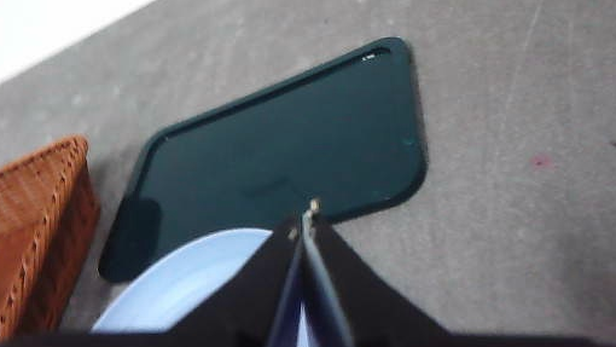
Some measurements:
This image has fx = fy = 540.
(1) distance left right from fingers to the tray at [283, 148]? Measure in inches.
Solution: 0.6 inches left
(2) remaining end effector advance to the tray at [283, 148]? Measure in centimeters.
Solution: Roughly 27.1 centimeters
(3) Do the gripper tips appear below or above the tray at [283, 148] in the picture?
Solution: Below
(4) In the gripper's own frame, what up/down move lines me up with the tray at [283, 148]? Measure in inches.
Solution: 3.7 inches down
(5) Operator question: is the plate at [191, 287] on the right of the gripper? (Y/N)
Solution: N
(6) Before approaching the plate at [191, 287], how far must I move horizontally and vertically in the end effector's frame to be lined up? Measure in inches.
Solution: 2.9 inches left, 6.2 inches down
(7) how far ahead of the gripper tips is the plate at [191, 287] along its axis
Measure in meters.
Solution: Roughly 0.187 meters
